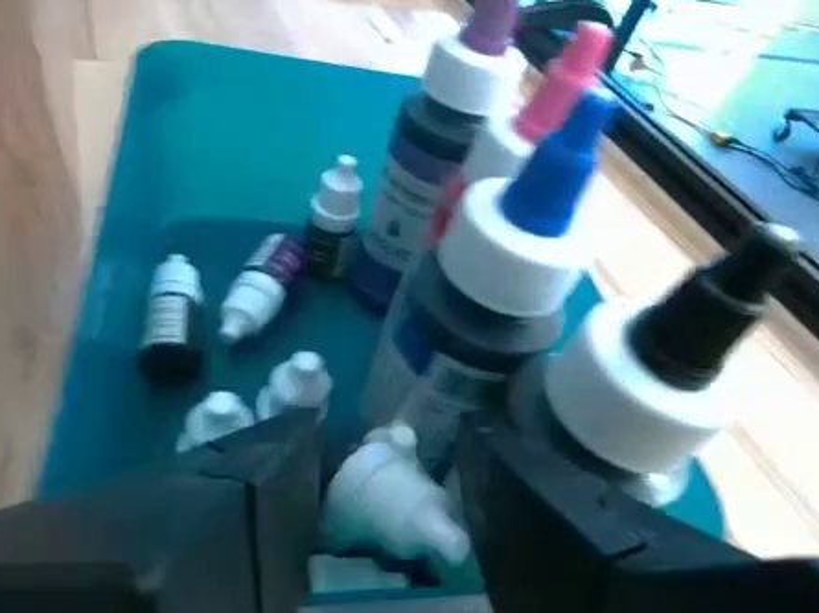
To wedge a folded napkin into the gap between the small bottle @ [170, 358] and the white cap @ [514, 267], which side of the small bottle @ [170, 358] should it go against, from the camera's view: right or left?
Right.
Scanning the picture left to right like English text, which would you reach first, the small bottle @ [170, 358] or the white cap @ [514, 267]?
The small bottle.
